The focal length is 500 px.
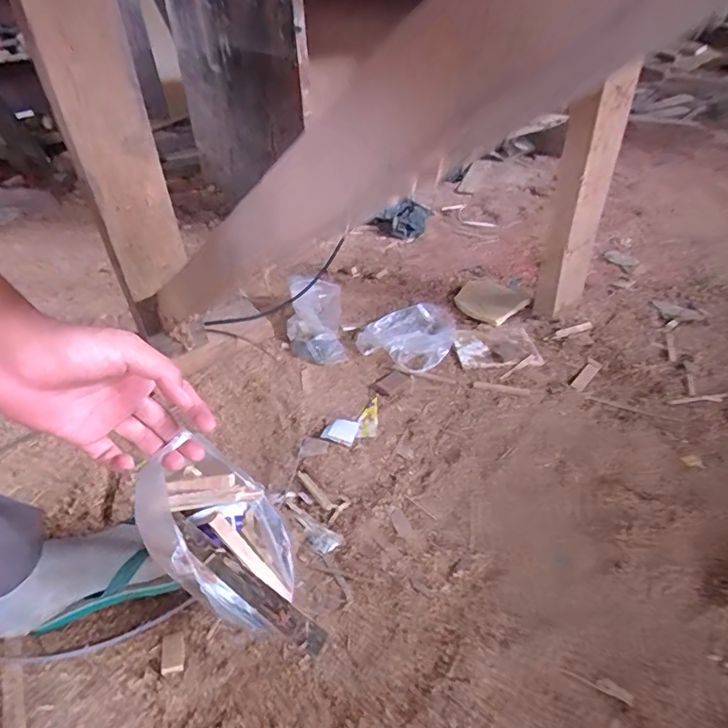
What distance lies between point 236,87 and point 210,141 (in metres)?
0.364

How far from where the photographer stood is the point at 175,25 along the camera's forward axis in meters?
1.856

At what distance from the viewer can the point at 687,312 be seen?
126.1 cm

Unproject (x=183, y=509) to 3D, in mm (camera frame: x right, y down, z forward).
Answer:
(-178, 143, 494)

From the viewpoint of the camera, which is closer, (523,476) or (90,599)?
(90,599)

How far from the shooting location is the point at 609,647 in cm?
60.3

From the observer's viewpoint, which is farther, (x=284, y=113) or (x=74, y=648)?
(x=284, y=113)

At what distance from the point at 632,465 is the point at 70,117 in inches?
39.56

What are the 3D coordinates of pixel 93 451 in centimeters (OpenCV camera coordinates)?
(-21.3, 6.9, 39.3)

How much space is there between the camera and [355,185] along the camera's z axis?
1.108 feet

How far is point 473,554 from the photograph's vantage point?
0.704 metres

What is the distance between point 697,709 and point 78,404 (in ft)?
2.304

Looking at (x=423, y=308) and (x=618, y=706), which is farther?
(x=423, y=308)

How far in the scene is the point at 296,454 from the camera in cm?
86.9

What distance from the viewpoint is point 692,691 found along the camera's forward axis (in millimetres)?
570

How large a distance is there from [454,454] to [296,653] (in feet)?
1.313

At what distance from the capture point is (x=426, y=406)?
0.967 meters

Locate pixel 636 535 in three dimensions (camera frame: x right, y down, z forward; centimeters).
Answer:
(39.5, 24.9, 72.7)

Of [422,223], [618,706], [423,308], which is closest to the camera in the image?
[618,706]

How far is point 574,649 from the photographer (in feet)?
1.967

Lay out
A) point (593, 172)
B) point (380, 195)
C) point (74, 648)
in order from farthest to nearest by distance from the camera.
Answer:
point (593, 172) > point (74, 648) > point (380, 195)

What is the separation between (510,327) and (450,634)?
72.5 centimetres

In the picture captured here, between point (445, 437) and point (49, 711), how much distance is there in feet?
2.146
